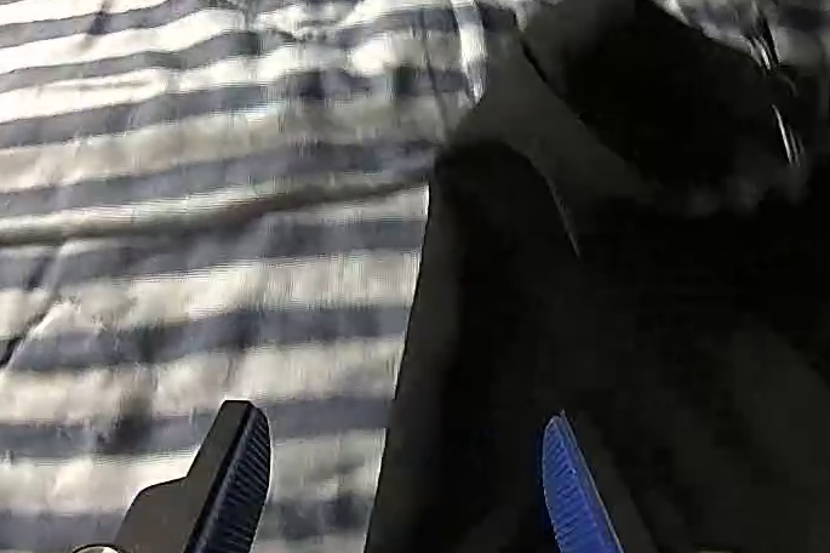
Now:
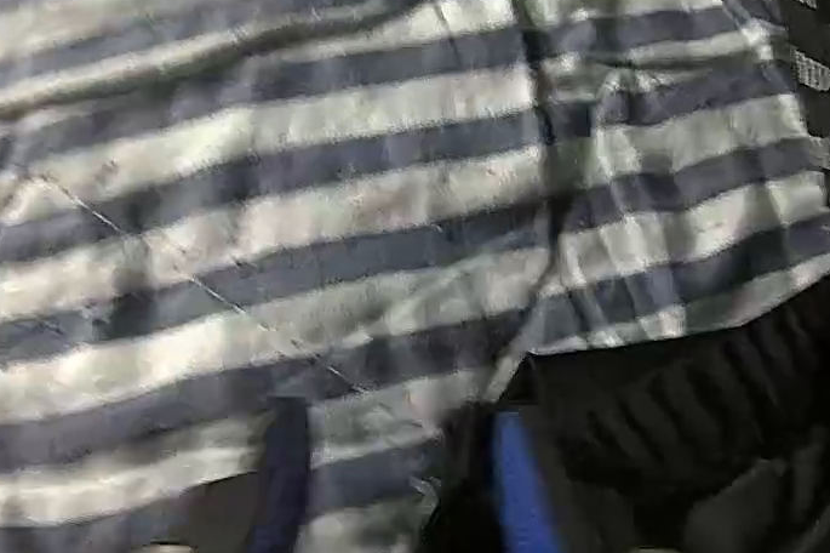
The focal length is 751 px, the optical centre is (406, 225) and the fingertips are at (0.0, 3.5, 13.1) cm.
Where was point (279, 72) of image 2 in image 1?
[292, 231]
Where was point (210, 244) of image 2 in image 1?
[207, 384]
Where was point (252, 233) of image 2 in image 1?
[247, 380]
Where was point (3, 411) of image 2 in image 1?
[6, 501]
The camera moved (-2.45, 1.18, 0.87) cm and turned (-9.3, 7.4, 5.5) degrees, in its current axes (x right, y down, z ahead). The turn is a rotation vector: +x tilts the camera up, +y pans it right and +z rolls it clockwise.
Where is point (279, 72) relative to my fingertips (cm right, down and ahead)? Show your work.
Same point in image 1: (292, 231)
Lens distortion: small
Without the rotation = (292, 231) rotated by (9.3, -7.4, -5.5) degrees = (183, 123)
Parallax in x = 183 - 279 = -96 px
Pixels from centre = 183 - 406 = -223 px
Depth = (focal length · move right - pixels from centre · move ahead) / parallax = (751 · (-2.45) - (-223) · 0.87) / (-96) = (-1839.95 - (-194.01)) / (-96) = -1645.94 / (-96) = 17.1 cm
Right of the camera = (x - centre x) · depth / focal length = (279 - 406) · 17.1 / 751 = -2.9 cm
Down from the camera = (y - centre y) · depth / focal length = (72 - 225) · 17.1 / 751 = -3.5 cm
Offset = (right, down, depth) - fingertips = (-2.9, -3.5, 17.1) - (0.0, 3.5, 13.1) = (-2.9, -7.0, 4.0) cm
Between the fingers? no
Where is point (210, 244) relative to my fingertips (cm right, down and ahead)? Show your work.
Same point in image 1: (207, 384)
Lens distortion: small
Without the rotation = (207, 384) rotated by (9.3, -7.4, -5.5) degrees = (116, 287)
Parallax in x = 116 - 210 = -94 px
Pixels from centre = 116 - 406 = -290 px
Depth = (focal length · move right - pixels from centre · move ahead) / parallax = (751 · (-2.45) - (-290) · 0.87) / (-94) = (-1839.95 - (-252.3)) / (-94) = -1587.65 / (-94) = 16.9 cm
Right of the camera = (x - centre x) · depth / focal length = (210 - 406) · 16.9 / 751 = -4.4 cm
Down from the camera = (y - centre y) · depth / focal length = (244 - 225) · 16.9 / 751 = 0.4 cm
Offset = (right, down, depth) - fingertips = (-4.4, 0.4, 16.9) - (0.0, 3.5, 13.1) = (-4.4, -3.1, 3.8) cm
Between the fingers? no
